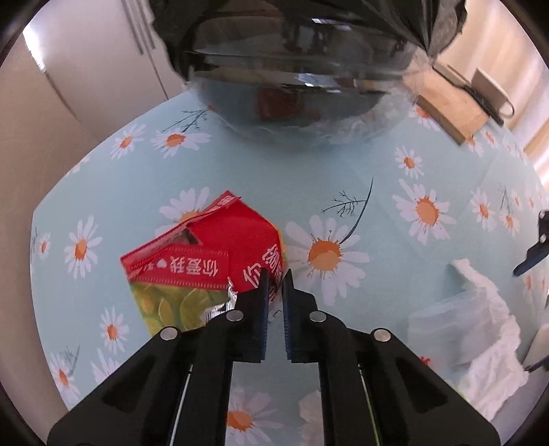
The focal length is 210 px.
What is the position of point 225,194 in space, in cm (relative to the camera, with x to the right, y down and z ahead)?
(-3.6, -2.2, 15.2)

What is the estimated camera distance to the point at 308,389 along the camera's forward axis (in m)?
0.104

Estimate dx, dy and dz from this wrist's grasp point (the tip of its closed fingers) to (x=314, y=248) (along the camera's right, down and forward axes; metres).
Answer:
(0.027, -0.017, 0.011)

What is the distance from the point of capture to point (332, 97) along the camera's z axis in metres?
0.116

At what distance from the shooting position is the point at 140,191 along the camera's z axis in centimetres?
16.4

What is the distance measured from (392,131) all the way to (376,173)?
72mm

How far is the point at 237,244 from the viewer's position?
0.412 ft

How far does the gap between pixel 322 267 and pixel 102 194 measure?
22.2 centimetres

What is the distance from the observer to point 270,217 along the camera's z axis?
151mm

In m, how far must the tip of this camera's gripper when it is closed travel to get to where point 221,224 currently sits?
0.047

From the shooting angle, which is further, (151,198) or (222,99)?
(151,198)

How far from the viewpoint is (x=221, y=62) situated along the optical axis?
96mm

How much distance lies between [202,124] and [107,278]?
174mm

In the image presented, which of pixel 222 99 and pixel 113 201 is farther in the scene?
pixel 113 201

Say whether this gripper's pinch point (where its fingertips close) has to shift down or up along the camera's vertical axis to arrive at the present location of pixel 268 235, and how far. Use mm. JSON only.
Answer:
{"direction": "up", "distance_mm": 28}

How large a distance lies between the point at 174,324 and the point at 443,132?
1.143 feet

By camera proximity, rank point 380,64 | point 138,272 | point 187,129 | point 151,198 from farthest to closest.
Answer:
point 187,129, point 151,198, point 138,272, point 380,64

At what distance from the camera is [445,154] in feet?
0.582

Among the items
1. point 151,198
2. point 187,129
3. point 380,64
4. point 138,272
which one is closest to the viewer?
point 380,64

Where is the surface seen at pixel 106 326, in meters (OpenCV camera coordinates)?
(-0.138, 0.085, 0.117)

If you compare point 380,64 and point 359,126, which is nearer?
point 380,64

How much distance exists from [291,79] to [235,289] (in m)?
0.125

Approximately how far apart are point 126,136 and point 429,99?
0.406 metres

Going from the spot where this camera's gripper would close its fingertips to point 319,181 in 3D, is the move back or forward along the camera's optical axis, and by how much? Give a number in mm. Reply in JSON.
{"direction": "forward", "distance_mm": 31}

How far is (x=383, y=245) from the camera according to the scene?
0.140 meters

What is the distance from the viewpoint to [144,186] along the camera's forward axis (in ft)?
0.544

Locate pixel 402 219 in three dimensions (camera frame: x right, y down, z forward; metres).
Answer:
(0.103, -0.003, 0.148)
